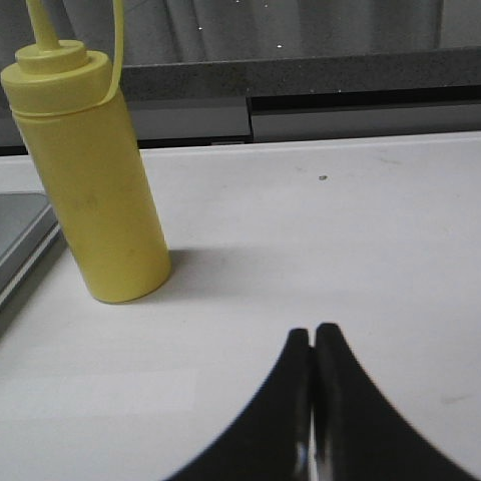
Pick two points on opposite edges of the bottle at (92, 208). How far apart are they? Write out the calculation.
Actual size ≈ 17.4 cm
Edge pixels: (61, 40), (110, 302)
Size in the image = √((110 − 61)² + (302 − 40)²) = 267 px
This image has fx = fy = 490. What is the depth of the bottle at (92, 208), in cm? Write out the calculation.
Depth = focal length × actual size ÷ size in the image = 490 × 17.4 ÷ 267 = 31.9 cm
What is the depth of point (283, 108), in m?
0.578
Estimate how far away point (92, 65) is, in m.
0.278
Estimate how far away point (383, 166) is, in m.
0.510
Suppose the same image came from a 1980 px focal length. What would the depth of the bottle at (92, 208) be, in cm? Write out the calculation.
Depth = focal length × actual size ÷ size in the image = 1980 × 17.4 ÷ 267 = 129.0 cm
